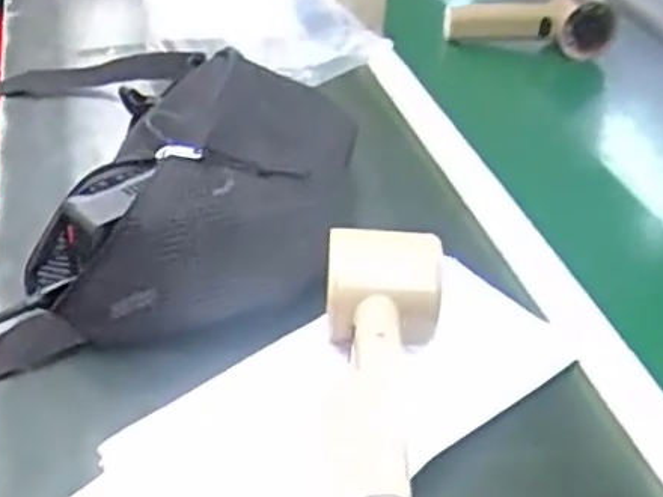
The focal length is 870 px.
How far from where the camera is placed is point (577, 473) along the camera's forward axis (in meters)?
0.414

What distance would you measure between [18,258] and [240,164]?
157 millimetres

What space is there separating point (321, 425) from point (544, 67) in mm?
545

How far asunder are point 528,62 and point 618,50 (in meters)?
0.135

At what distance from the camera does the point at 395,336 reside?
0.438m

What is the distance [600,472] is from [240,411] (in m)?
0.175

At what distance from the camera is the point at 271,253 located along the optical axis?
478mm

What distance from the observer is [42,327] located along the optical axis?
472 mm

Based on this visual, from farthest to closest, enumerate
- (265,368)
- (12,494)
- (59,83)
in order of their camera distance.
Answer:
(59,83) → (265,368) → (12,494)

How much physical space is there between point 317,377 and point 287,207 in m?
0.098

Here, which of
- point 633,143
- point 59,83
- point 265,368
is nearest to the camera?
point 265,368

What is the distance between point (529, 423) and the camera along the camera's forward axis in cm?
43.4

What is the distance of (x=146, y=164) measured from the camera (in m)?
0.489

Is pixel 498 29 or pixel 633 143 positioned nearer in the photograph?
pixel 498 29

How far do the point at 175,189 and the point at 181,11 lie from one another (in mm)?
583

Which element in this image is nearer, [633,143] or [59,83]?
[59,83]

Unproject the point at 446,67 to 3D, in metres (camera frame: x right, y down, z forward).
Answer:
(0.116, -0.182, 0.881)

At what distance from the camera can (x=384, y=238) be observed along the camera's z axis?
44.9cm

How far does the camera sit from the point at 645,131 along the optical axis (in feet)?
3.240

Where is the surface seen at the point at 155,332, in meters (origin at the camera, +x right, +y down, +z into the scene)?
(-0.095, 0.045, 0.473)

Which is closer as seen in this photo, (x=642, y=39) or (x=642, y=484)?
(x=642, y=484)

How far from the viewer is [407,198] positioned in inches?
22.05

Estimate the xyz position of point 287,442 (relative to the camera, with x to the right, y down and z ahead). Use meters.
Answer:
(-0.022, 0.095, 0.426)
